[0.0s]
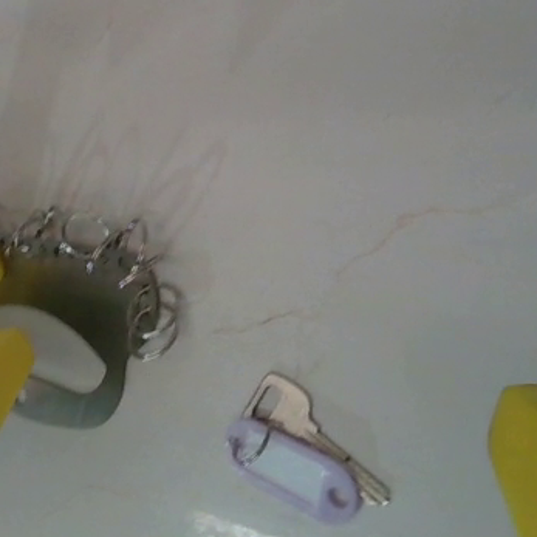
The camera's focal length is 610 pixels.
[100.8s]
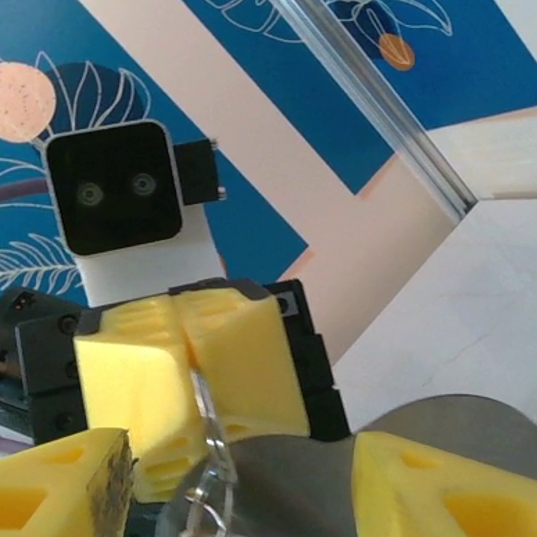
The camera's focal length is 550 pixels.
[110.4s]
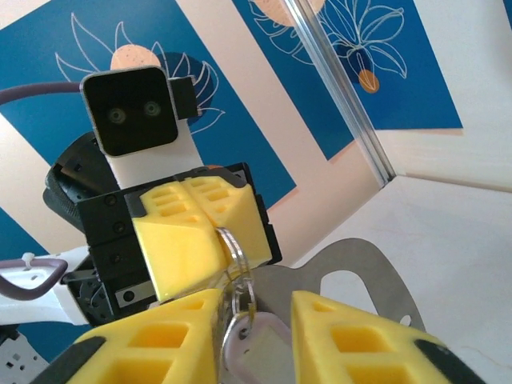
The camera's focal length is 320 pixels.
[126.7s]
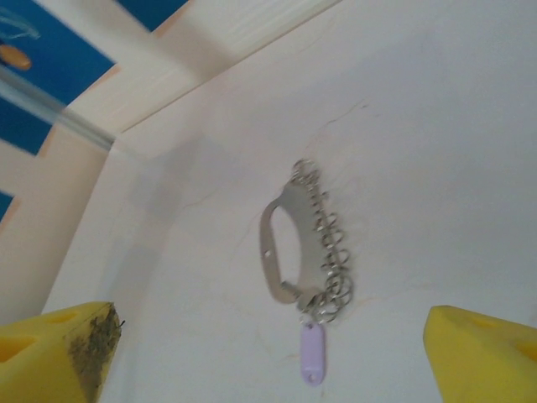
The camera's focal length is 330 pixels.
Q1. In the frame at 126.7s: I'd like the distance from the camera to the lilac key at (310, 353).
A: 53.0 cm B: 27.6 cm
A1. B

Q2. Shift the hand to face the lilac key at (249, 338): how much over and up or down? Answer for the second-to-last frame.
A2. Left 0.3 cm, down 1.0 cm

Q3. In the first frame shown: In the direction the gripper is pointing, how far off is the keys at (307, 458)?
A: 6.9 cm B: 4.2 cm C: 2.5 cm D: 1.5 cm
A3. A

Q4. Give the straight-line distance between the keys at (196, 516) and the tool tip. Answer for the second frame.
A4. 1.6 cm

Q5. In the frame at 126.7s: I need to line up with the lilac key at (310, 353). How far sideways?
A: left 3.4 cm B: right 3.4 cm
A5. B

